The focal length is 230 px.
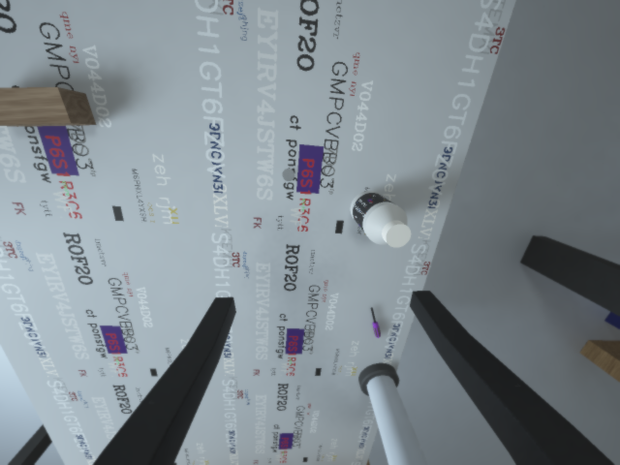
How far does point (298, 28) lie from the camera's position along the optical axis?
287 millimetres

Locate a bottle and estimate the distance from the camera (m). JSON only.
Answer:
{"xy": [381, 219], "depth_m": 0.284}

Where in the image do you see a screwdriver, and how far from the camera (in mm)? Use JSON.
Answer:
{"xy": [375, 325], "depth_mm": 464}

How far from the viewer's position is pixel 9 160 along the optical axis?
0.318 meters

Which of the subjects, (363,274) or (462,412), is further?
(462,412)

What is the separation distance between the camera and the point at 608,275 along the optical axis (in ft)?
3.168

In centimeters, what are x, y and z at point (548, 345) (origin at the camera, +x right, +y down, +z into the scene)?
(168.6, 79.7, 162.6)

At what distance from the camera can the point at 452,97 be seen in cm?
32.8

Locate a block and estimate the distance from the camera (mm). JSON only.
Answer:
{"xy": [44, 107], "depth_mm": 266}

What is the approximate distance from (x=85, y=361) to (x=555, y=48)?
6.045ft

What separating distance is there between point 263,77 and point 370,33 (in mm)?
148

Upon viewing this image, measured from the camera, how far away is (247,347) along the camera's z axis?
47.6 cm

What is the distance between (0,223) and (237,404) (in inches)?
21.54

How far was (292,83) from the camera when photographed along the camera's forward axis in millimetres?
308

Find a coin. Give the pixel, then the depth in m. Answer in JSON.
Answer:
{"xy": [288, 174], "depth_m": 0.350}

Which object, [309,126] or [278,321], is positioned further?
[278,321]

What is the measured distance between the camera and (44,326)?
422 millimetres

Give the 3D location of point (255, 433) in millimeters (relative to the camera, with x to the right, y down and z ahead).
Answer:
(-139, 511, 585)

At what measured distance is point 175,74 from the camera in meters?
0.295

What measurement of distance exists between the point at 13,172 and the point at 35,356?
363 millimetres

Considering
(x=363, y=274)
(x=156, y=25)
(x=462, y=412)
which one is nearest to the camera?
(x=156, y=25)
